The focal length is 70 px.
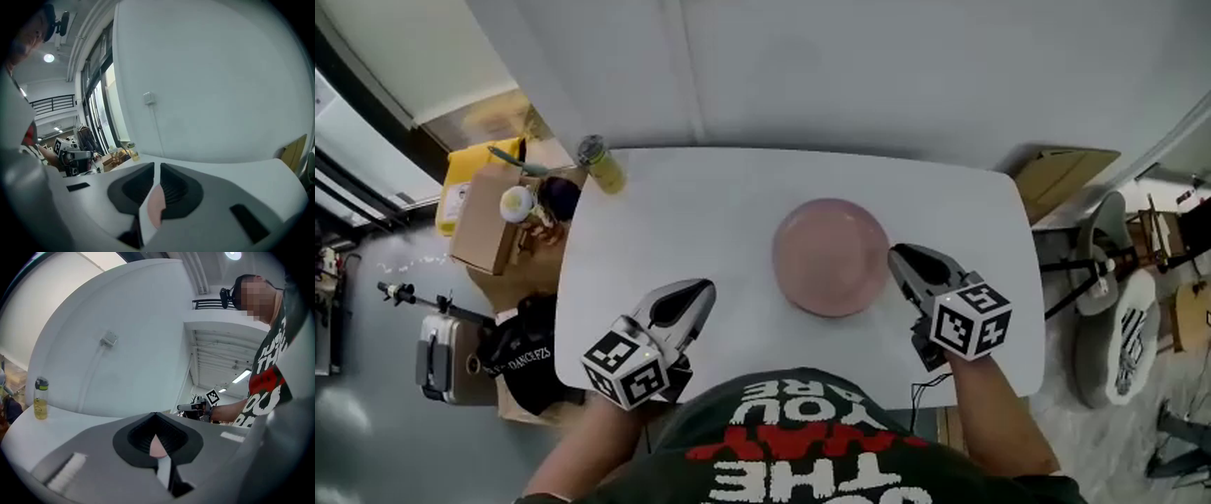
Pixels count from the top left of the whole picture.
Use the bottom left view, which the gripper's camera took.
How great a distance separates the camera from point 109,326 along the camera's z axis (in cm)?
38.3

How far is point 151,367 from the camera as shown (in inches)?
31.98

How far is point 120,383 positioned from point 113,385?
58 millimetres

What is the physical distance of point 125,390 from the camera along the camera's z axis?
604 millimetres

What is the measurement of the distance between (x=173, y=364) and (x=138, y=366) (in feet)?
2.548

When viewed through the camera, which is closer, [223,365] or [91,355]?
[91,355]

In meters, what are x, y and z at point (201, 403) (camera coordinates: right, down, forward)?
(0.202, 0.120, 0.296)

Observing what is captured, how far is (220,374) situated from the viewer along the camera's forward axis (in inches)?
111.72

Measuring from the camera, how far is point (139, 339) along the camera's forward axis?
597mm

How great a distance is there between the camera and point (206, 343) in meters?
1.745

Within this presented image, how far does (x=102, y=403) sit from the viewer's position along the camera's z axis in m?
0.456

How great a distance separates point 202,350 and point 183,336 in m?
1.201

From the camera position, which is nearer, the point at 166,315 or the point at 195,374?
the point at 166,315

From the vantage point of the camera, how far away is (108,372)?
462 millimetres

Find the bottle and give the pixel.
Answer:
(41, 398)

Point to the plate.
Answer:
(158, 447)

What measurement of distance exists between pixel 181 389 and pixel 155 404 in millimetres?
1173

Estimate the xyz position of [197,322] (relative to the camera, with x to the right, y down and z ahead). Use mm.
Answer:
(761, -995, 1088)

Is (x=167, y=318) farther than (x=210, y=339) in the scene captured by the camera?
No
